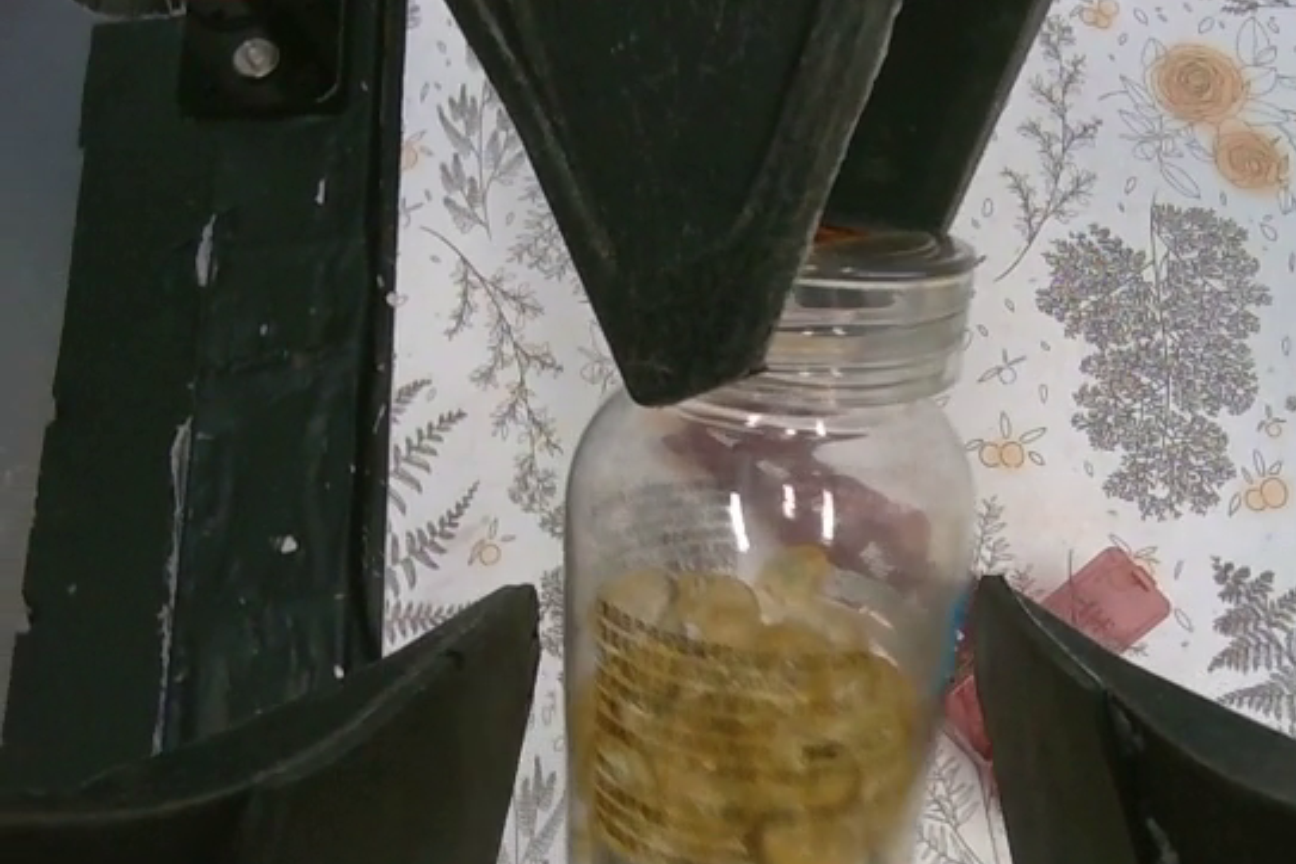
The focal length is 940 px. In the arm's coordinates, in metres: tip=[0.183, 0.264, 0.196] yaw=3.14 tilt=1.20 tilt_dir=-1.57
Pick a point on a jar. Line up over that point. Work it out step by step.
Jar: at (772, 528)
Where the gripper would land: (755, 605)
Error right in the image ≈ 0.003 m
Error up in the image ≈ -0.004 m
Image right, in the arm's axes = (cos(yaw), sin(yaw)) = (cos(3.14), sin(3.14)) = (-1.000, 0.002)
Image up, in the arm's axes = (-sin(yaw), cos(yaw)) = (-0.002, -1.000)
Move = error right × image right + error up × image up = 0.003 × (-1.000, 0.002) + (-0.004) × (-0.002, -1.000) = (-0.003, 0.004) m
Target = tip + move = (0.183, 0.264) + (-0.003, 0.004) = (0.180, 0.268) m
Length of the move = √((-0.003)² + 0.004²) = 0.005 m
Lined up before the move (within 0.02 m)? 0.005 < 0.02, so yes
